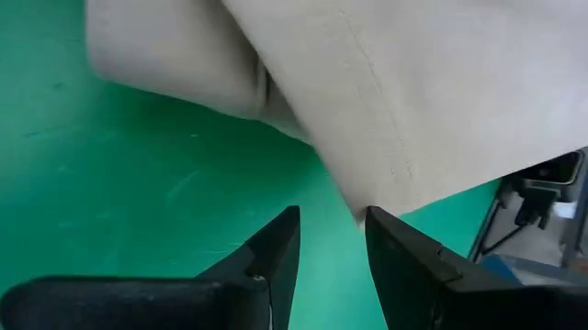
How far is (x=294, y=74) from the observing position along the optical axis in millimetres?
90

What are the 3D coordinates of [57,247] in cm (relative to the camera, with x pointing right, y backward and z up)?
(-8.7, -10.7, -2.9)

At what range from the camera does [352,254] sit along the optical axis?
0.621 feet

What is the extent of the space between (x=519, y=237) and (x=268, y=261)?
0.315m

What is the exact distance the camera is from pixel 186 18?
3.16 inches

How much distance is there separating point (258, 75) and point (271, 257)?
0.183 feet

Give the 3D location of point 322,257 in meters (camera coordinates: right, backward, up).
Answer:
(0.015, -0.176, -0.053)

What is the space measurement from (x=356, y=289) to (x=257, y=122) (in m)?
0.126

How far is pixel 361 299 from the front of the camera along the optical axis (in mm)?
197

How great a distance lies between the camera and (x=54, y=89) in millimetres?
104

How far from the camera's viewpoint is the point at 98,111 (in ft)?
0.364

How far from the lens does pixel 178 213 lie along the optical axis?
0.130 meters

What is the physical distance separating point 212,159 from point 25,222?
0.227 feet

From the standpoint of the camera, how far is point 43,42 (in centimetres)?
10.1

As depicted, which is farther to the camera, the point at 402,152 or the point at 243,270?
the point at 402,152

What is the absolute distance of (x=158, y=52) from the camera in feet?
0.259

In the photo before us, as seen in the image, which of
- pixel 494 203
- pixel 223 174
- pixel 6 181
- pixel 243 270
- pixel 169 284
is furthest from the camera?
pixel 494 203

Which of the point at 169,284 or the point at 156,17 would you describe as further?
the point at 156,17

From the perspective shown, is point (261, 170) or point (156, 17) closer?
point (156, 17)

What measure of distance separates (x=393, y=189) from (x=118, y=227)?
0.110m

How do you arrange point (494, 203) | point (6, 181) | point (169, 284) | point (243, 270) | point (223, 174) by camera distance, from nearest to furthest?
point (169, 284), point (243, 270), point (6, 181), point (223, 174), point (494, 203)

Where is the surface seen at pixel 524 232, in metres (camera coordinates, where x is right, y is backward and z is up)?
(0.219, -0.283, -0.062)
